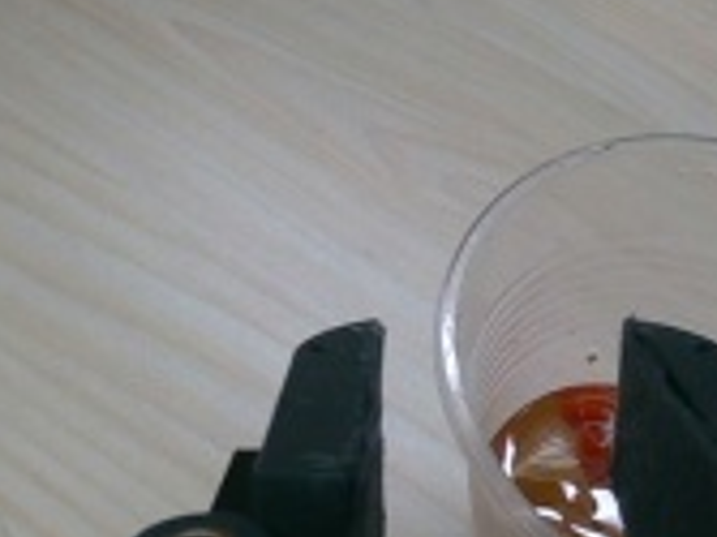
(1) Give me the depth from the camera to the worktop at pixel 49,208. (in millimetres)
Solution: 249
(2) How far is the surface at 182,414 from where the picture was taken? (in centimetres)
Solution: 21.3
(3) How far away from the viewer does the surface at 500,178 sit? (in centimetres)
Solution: 25.0
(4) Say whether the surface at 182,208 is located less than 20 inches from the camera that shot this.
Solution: yes
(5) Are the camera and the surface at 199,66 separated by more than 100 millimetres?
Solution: yes
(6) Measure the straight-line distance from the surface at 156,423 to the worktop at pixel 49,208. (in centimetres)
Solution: 7.1
